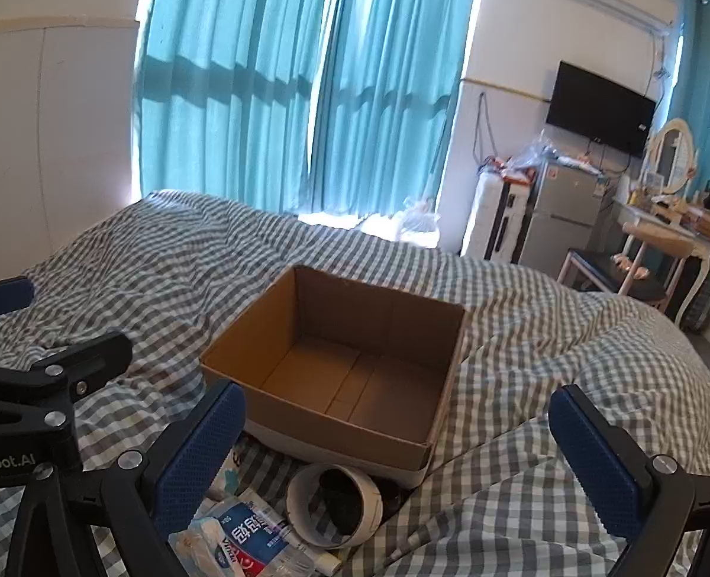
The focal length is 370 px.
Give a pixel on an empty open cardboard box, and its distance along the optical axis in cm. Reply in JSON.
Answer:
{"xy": [341, 360], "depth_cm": 46.4}

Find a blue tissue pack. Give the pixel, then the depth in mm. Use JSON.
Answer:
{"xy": [205, 555], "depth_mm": 185}

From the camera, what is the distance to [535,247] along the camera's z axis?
1.89 m

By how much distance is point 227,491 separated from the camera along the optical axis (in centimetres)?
28.8

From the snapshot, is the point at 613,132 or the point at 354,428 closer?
the point at 354,428

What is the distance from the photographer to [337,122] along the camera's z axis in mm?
2307

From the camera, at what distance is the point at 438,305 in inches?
15.62

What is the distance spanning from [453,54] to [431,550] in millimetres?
2487

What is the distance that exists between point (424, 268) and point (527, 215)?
58.66 inches

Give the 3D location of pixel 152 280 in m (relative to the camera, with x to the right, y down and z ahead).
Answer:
(-0.299, -0.010, 0.477)

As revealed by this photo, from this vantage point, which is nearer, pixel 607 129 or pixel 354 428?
pixel 354 428

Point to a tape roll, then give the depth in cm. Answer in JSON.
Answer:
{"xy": [335, 502], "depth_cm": 29.1}

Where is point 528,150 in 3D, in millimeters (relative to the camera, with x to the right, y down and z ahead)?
(1038, -849, 1930)

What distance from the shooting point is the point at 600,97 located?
5.347ft

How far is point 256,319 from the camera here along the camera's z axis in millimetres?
392

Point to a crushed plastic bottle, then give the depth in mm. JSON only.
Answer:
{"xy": [262, 550], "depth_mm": 212}

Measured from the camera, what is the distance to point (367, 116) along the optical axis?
2253 millimetres

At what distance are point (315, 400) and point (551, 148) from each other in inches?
81.16

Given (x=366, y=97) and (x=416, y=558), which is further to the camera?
(x=366, y=97)

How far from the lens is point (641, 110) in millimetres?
1575

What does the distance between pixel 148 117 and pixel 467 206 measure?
194.3 cm

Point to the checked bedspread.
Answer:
(547, 442)
